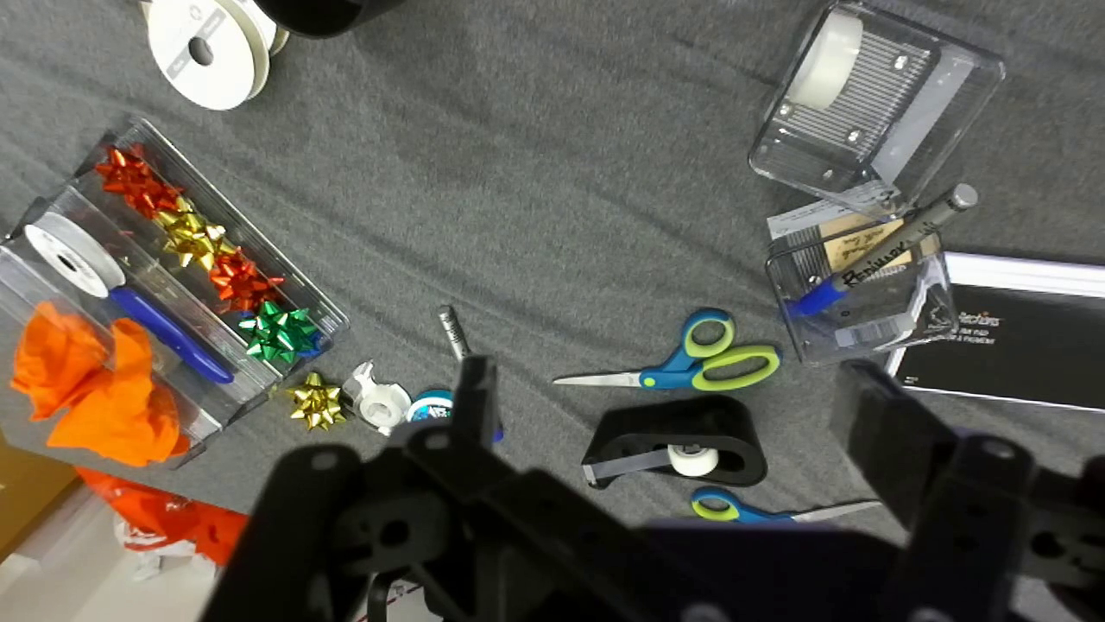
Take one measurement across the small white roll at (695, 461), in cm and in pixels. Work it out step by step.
Real size ≈ 4.1 cm
Endpoints: (670, 460), (718, 462)
Apparent size = sqrt((718 - 670)^2 + (462 - 460)^2) = 48 px
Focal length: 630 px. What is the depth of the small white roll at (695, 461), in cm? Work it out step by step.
Depth = focal length * real size / apparent size = 630 * 4.1 / 48 = 53.8 cm
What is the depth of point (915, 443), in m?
0.127
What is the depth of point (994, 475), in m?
0.108
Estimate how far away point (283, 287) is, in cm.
61.7
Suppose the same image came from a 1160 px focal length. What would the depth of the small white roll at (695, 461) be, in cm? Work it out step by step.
Depth = focal length * real size / apparent size = 1160 * 4.1 / 48 = 99.1 cm
